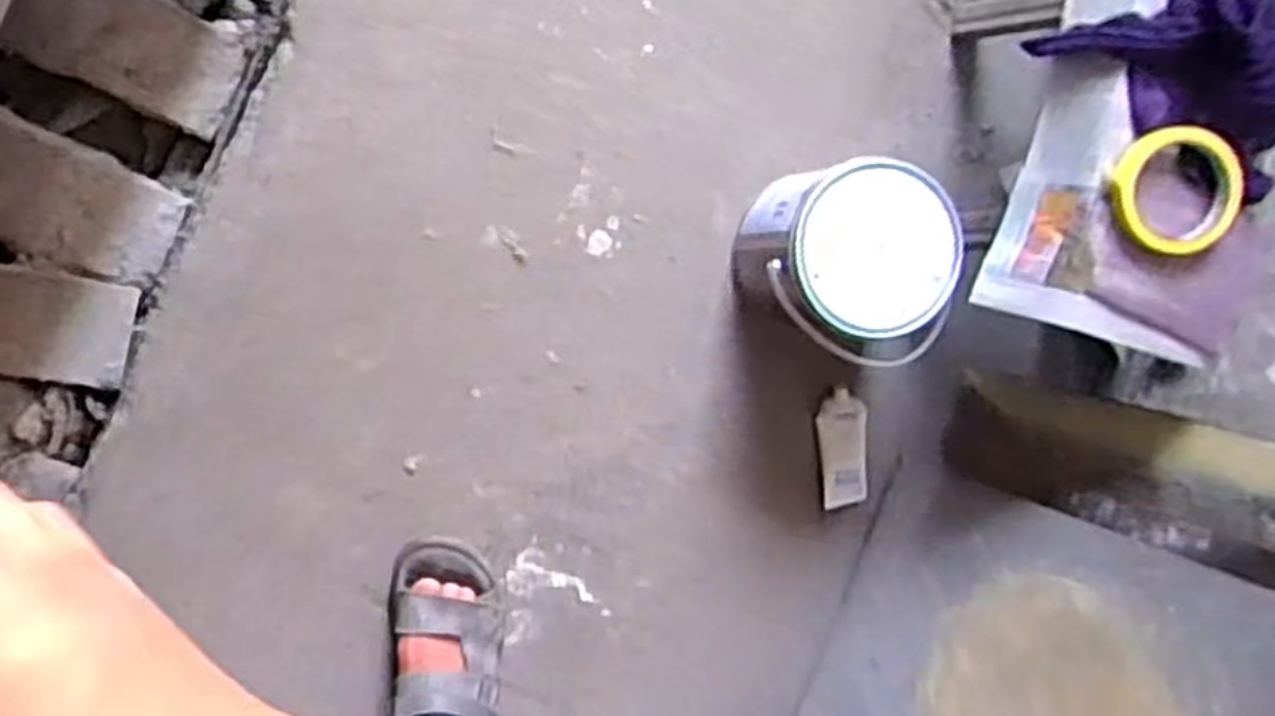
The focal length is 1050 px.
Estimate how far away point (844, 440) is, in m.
1.040
